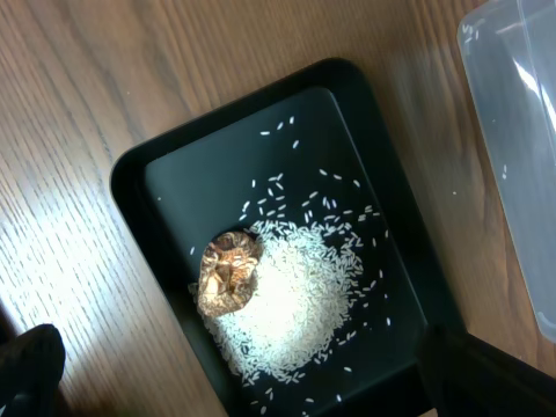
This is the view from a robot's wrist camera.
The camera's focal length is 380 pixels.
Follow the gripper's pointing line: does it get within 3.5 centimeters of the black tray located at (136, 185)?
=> no
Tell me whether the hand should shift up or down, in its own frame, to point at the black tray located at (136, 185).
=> It's down.
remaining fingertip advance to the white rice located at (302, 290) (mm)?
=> The white rice located at (302, 290): 173 millimeters.
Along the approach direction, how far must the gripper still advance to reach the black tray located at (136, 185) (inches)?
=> Estimated 7.3 inches.
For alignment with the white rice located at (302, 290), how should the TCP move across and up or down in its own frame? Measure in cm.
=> You'd move 5.0 centimeters to the right and 12.0 centimeters down.
